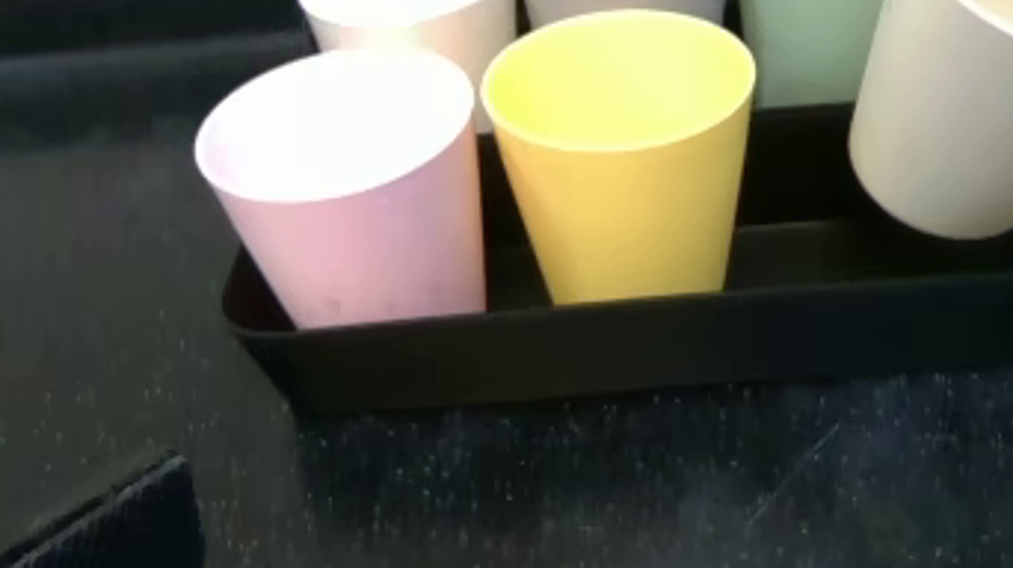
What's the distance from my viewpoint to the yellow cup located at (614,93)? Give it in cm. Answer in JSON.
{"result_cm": 29.3}

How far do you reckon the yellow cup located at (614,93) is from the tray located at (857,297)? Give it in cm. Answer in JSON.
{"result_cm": 9.6}

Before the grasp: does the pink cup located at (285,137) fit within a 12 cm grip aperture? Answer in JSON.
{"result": true}

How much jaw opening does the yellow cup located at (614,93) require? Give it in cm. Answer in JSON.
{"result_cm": 6.4}

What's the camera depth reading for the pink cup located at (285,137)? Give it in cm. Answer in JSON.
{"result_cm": 26.9}

